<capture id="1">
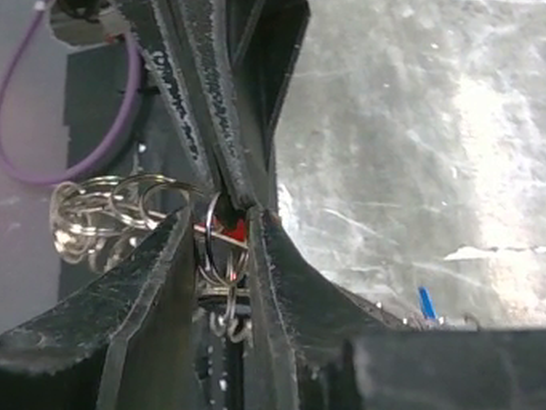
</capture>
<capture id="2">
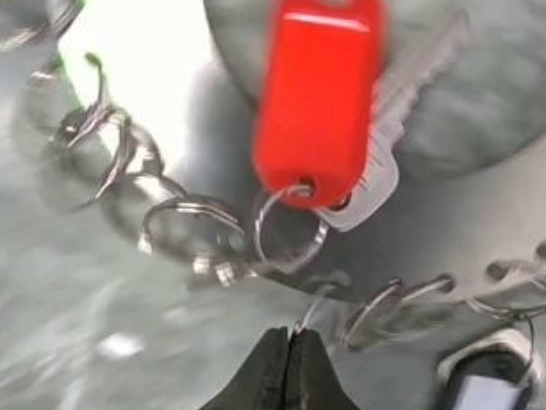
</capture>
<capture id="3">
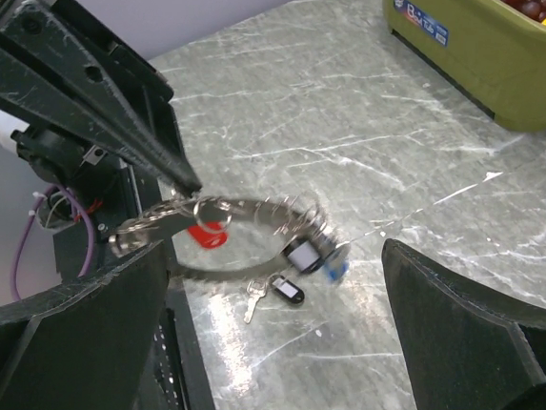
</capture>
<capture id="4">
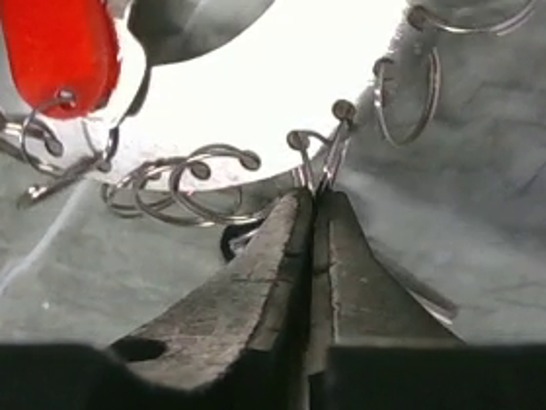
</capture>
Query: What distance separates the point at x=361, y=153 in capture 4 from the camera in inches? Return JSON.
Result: {"estimate_in": 6.4}
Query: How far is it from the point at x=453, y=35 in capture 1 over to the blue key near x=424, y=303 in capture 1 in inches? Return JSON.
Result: {"estimate_in": 7.4}
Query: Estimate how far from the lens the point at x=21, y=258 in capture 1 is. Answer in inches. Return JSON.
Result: {"estimate_in": 17.6}
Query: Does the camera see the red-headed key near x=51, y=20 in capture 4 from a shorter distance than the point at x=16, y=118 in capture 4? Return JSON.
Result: {"estimate": true}
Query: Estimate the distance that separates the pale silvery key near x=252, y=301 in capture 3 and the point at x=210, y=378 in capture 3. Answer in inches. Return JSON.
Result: {"estimate_in": 3.7}
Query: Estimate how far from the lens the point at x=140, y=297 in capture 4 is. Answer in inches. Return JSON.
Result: {"estimate_in": 8.0}
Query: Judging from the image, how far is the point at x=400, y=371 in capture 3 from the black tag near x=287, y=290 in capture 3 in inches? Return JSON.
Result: {"estimate_in": 5.8}
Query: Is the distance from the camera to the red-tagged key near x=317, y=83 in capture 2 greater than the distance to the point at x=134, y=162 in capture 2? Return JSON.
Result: {"estimate": false}
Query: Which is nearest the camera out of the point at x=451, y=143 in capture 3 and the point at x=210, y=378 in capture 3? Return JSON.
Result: {"estimate": "point at x=210, y=378 in capture 3"}
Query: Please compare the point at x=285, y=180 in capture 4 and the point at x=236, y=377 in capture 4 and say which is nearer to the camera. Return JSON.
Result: {"estimate": "point at x=236, y=377 in capture 4"}
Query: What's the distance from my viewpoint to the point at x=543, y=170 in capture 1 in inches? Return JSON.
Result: {"estimate_in": 15.6}
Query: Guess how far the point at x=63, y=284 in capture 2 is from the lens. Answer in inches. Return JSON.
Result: {"estimate_in": 6.3}
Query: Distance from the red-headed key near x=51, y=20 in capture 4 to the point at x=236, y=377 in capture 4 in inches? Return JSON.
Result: {"estimate_in": 4.1}
